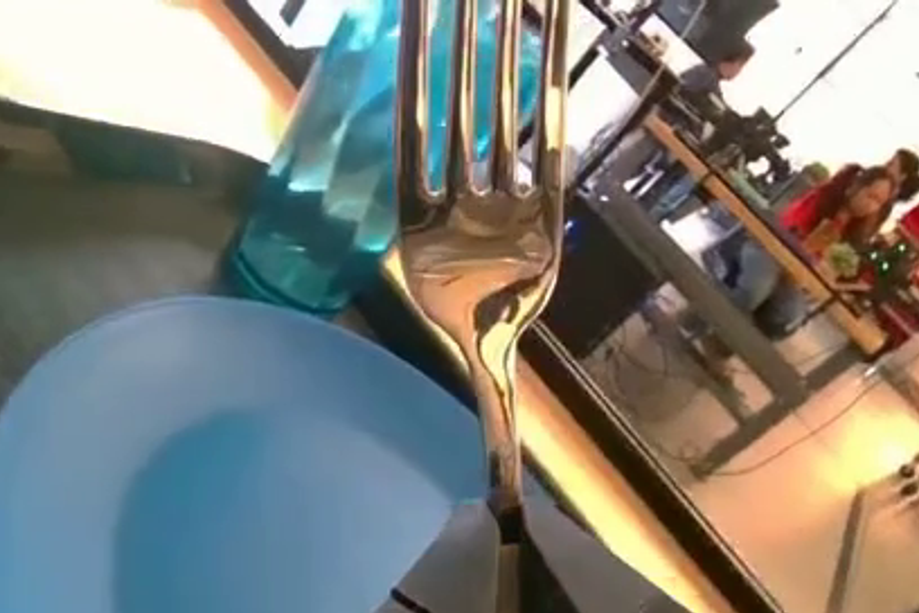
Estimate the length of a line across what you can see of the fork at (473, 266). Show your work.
Actual span: about 2.3 cm
Endpoints: (401, 264), (556, 269)
Span in pixels = sqrt((556 - 401)^2 + (269 - 264)^2) = 155 px
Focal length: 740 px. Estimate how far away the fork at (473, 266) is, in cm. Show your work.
Depth = focal length * actual span / span in pixels = 740 * 2.3 / 155 = 11.0 cm
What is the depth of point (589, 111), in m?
3.843
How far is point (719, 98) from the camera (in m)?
3.200
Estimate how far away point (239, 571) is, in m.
0.230
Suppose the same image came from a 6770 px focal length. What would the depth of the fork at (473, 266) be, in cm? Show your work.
Depth = focal length * actual span / span in pixels = 6770 * 2.3 / 155 = 100.5 cm
